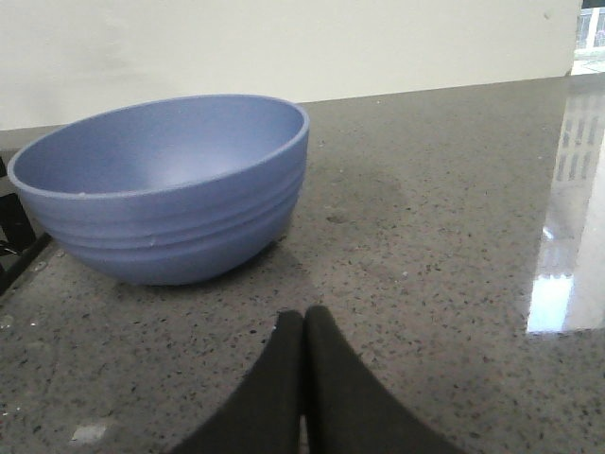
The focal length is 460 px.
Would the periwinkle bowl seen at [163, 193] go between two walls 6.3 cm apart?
No.
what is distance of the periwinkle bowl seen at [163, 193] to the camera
~176 mm.
